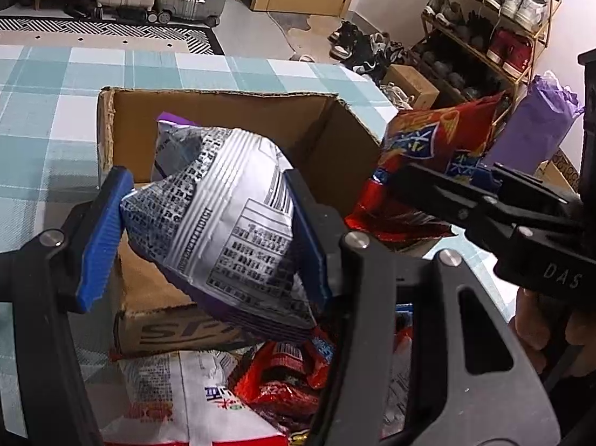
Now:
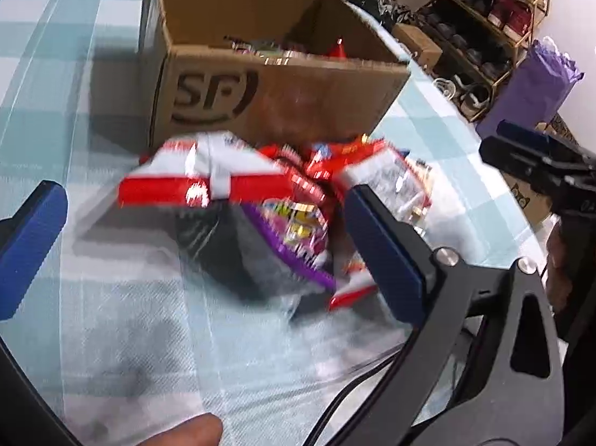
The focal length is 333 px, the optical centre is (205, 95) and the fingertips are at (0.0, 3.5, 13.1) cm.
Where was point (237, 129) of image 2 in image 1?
[225, 343]
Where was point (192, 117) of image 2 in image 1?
[165, 341]
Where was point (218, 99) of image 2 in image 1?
[200, 330]
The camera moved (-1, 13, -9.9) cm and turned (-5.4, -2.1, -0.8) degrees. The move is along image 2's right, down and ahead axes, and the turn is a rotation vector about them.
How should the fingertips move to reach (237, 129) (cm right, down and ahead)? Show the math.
Match in image 1: (225, 343)
Lens distortion: too large to triangulate
Depth ~ 30.9 cm
Right of the camera = (x - centre x) * depth / focal length = (237 - 205) * 30.9 / 333 = 3.0 cm
Down from the camera = (y - centre y) * depth / focal length = (129 - 95) * 30.9 / 333 = 3.2 cm
Offset = (right, down, depth) - fingertips = (3.0, 3.2, 30.9) - (0.0, 3.5, 13.1) = (3.0, -0.3, 17.8) cm
Between the fingers? no
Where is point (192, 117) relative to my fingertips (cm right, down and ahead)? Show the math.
Match in image 1: (165, 341)
Lens distortion: too large to triangulate
Depth ~ 29.4 cm
Right of the camera = (x - centre x) * depth / focal length = (192 - 205) * 29.4 / 333 = -1.1 cm
Down from the camera = (y - centre y) * depth / focal length = (117 - 95) * 29.4 / 333 = 1.9 cm
Offset = (right, down, depth) - fingertips = (-1.1, 1.9, 29.4) - (0.0, 3.5, 13.1) = (-1.1, -1.6, 16.3) cm
Between the fingers? no
